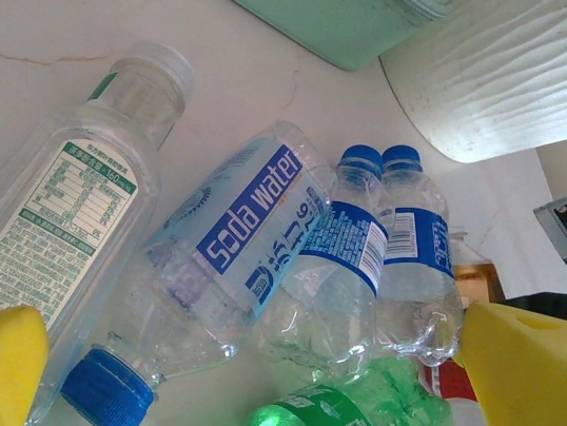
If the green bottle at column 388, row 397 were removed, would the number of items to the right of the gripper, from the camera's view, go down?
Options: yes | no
yes
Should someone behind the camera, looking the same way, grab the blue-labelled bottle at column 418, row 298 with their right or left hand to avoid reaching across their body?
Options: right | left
right
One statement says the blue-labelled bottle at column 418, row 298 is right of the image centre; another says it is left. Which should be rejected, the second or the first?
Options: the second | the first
the second
